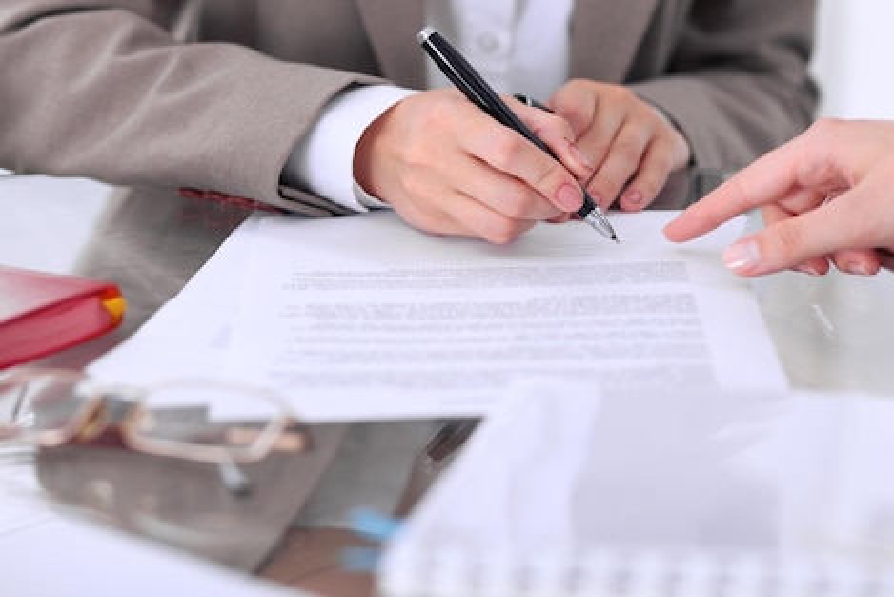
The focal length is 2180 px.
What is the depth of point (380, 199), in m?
1.017
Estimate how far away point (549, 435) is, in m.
0.715
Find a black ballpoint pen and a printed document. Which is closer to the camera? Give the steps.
Black ballpoint pen: at (498, 111), depth ~ 97.6 cm
Printed document: at (488, 315), depth ~ 85.4 cm
Depths: 85.4 < 97.6
Closer to the camera: printed document
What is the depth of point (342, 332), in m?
0.831
